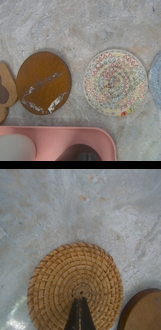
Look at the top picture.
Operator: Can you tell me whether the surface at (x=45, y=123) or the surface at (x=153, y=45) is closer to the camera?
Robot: surface at (x=153, y=45)
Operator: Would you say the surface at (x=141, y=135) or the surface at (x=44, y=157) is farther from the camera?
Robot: surface at (x=44, y=157)
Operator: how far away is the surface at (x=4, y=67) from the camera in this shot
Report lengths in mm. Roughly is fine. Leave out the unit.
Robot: 321
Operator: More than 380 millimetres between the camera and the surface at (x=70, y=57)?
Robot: No.
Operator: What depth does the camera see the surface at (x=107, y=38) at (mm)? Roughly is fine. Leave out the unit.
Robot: 268
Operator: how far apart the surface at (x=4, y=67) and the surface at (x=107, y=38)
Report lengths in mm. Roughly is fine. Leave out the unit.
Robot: 215
